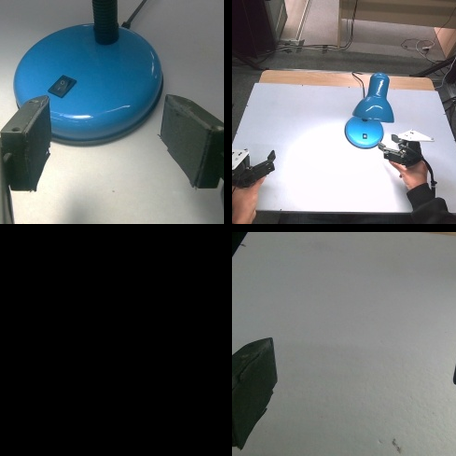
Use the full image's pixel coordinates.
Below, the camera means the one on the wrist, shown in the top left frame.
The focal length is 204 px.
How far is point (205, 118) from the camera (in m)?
0.077
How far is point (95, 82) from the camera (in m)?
0.169
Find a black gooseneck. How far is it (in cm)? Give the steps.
Location: (104, 19)
Endpoints: (94, 22), (116, 21)
Apparent size = √((116 − 94)² + (22 − 21)²) = 22 px
Physical size ≈ 2.0 cm
Distance = focal length × physical size / apparent size = 204 × 2.0 / 22 = 18.5 cm
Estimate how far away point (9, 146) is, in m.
0.071
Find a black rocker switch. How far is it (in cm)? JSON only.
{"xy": [63, 85], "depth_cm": 17.0}
